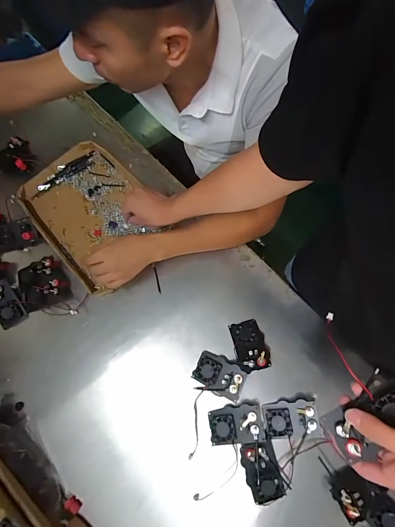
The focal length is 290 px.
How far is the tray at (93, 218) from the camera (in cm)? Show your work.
Edge pixels: (21, 186), (109, 290)
Real size ≈ 29.9 cm
Size in pixels = sqrt((109 - 21)^2 + (290 - 186)^2) = 136 px
Depth = focal length * real size / size in pixels = 290 * 29.9 / 136 = 63.8 cm
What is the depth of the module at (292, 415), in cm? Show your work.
Edge pixels: (262, 415), (318, 415)
Real size ≈ 9.4 cm
Size in pixels = 318 - 262 = 56 px
Depth = focal length * real size / size in pixels = 290 * 9.4 / 56 = 48.7 cm
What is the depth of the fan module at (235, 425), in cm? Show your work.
Edge pixels: (208, 423), (263, 423)
Real size ≈ 9.4 cm
Size in pixels = 263 - 208 = 55 px
Depth = focal length * real size / size in pixels = 290 * 9.4 / 55 = 49.6 cm
